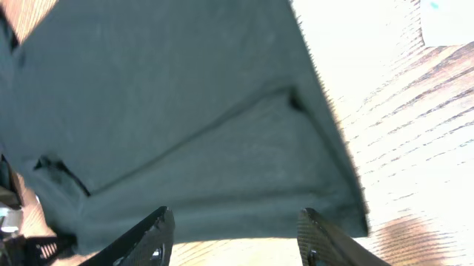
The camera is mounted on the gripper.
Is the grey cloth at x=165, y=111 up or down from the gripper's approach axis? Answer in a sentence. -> To aim directly at the grey cloth at x=165, y=111, the end effector must shift, in its own frame, down.
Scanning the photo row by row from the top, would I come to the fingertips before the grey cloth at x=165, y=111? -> No.
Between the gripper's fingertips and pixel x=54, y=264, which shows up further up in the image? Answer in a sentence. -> In the image, the gripper's fingertips appear further up.
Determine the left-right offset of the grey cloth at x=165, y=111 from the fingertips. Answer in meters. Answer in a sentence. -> In the left-right direction, the grey cloth at x=165, y=111 is displaced from the claw by 0.079 m left.
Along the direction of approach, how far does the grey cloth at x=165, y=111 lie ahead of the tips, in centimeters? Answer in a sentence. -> The forward distance from the fingertips along the gripper's pointing direction to the grey cloth at x=165, y=111 is 18.3 cm.
